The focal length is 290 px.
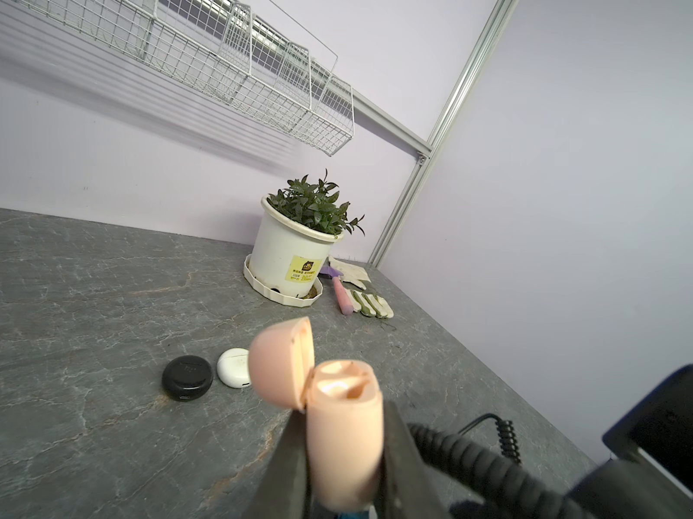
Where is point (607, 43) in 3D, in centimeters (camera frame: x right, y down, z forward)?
(59.7, -46.7, 68.5)

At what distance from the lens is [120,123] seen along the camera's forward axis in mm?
487

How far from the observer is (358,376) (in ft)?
0.257

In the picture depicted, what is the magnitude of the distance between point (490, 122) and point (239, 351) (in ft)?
2.861

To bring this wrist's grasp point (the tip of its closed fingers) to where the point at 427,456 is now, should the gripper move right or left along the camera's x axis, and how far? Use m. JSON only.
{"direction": "right", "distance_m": 0.027}

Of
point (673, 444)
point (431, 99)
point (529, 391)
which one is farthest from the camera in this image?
point (431, 99)

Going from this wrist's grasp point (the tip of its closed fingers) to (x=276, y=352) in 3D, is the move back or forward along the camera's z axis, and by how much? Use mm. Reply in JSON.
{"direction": "back", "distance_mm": 19}

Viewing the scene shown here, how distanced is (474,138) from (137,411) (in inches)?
37.67

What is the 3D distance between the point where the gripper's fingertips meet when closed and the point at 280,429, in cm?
26.5

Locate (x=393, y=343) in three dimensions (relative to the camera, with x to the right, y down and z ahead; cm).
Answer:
(9.4, 16.1, 60.2)

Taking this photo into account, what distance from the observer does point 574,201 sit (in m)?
0.693

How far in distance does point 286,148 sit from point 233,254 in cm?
26.5

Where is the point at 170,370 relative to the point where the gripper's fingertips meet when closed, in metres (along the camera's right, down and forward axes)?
(-0.180, 0.059, 0.201)

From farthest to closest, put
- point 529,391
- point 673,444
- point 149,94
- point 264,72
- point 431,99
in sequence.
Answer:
point 431,99 → point 529,391 → point 264,72 → point 149,94 → point 673,444

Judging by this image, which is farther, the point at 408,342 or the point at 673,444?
the point at 408,342

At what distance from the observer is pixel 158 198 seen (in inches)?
22.53

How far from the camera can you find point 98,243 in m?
0.437

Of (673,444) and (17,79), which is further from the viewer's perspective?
(17,79)

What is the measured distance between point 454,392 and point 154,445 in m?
0.481

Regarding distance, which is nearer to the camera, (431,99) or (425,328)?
(425,328)

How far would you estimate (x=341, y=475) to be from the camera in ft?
0.224

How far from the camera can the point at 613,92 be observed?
0.667m

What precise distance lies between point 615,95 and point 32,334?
106.9 cm

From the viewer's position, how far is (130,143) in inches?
19.96

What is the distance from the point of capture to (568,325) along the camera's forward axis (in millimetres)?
678

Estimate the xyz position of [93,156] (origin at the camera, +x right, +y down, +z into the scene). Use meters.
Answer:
(-0.436, -0.167, 0.484)

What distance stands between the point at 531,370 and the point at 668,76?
641 mm
